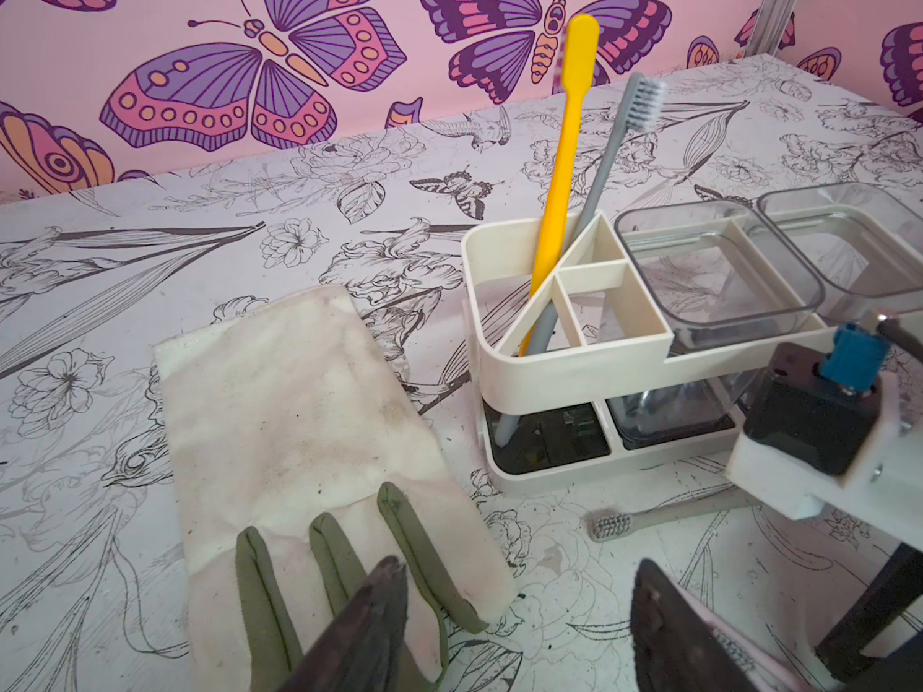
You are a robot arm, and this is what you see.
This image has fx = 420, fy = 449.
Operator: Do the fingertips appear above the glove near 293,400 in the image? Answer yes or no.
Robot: No
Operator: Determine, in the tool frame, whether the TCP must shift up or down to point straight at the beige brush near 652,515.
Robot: down
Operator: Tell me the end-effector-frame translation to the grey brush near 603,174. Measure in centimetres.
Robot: 4 right, 7 up, 14 forward
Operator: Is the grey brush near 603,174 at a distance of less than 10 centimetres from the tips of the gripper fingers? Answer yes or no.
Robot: No
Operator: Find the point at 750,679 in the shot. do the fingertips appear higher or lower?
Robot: Higher
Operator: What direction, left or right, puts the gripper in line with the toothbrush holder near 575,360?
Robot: right
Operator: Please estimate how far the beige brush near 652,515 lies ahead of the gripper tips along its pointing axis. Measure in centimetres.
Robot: 10
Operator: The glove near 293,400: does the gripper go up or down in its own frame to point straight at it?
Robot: down
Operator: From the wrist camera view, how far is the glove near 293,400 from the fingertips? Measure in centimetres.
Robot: 21
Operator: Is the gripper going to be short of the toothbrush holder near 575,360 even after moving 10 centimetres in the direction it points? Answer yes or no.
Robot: No
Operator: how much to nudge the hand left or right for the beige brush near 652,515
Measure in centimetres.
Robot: 7 right
